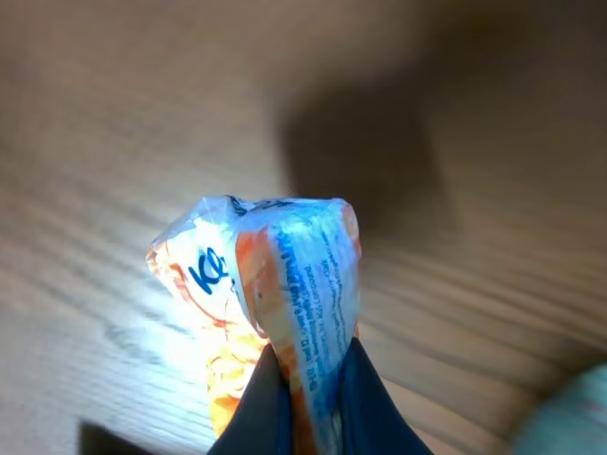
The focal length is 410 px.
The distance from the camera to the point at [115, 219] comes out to 7 in.
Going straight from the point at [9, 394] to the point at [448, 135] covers 9 in.
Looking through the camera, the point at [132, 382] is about 7 in away.
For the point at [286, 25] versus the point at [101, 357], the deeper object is the point at [101, 357].
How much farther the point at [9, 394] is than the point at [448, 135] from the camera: 2 in.
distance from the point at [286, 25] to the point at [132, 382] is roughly 6 in
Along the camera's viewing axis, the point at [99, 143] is 6 in out.
